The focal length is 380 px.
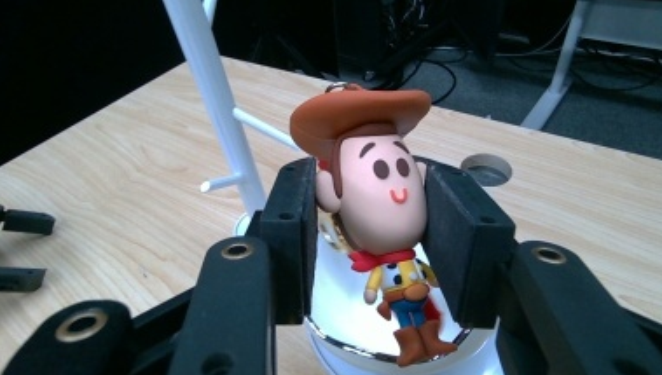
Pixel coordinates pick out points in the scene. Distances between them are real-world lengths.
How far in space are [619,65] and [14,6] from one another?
82.98 inches

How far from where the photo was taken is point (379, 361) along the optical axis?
0.193m

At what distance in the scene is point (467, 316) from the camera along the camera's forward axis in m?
0.081

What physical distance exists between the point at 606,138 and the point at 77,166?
1.551 metres

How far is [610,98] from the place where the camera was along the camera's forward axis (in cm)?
147.1

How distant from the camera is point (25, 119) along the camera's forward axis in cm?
86.5

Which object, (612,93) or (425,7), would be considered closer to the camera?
(612,93)

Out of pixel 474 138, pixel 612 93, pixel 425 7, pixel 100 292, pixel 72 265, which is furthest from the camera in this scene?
pixel 425 7

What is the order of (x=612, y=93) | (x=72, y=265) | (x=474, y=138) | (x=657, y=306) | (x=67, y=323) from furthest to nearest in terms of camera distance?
(x=612, y=93) > (x=474, y=138) > (x=72, y=265) > (x=657, y=306) > (x=67, y=323)

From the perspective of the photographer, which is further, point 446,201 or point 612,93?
point 612,93

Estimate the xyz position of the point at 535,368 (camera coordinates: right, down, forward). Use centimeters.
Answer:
(3.6, 3.2, 6.5)

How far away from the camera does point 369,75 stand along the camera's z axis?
1677mm

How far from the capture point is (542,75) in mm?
1617

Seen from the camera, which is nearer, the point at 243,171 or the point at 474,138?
the point at 243,171

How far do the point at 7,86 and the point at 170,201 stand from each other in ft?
2.305

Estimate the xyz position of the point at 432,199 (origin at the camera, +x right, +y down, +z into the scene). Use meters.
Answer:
(0.026, 0.003, 0.095)

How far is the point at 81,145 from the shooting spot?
517mm

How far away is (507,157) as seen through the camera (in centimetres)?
38.8

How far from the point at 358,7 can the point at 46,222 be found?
139.3 cm

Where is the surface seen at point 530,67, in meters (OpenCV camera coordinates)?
(0.906, -0.548, 1.683)

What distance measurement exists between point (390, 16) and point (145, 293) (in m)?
1.560

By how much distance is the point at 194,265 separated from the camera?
0.344m

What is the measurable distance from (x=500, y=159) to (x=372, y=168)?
33.6 cm
